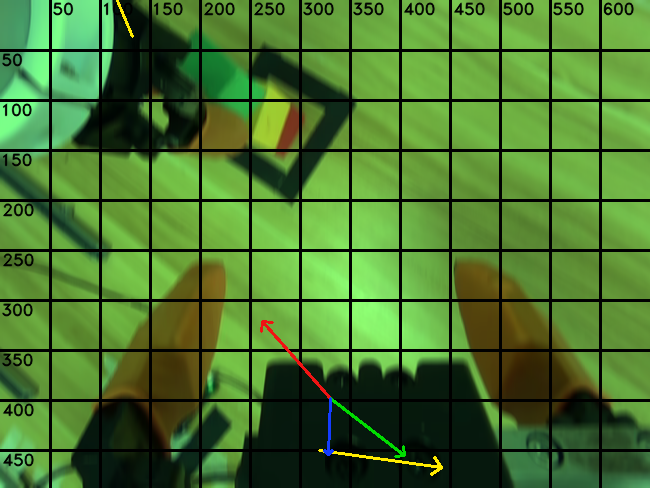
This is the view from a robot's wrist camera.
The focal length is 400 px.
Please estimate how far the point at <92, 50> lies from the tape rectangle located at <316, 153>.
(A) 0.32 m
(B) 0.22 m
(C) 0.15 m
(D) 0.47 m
(B) 0.22 m

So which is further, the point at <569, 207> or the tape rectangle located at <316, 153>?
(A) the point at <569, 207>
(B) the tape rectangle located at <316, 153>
(B) the tape rectangle located at <316, 153>

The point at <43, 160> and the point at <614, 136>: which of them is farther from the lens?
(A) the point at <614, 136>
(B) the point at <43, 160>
(B) the point at <43, 160>

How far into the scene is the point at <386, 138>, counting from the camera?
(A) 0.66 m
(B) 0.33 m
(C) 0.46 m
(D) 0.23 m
(B) 0.33 m

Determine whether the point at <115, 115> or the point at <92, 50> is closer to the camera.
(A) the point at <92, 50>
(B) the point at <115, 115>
(A) the point at <92, 50>

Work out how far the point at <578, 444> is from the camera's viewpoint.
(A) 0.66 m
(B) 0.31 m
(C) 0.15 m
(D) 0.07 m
(D) 0.07 m

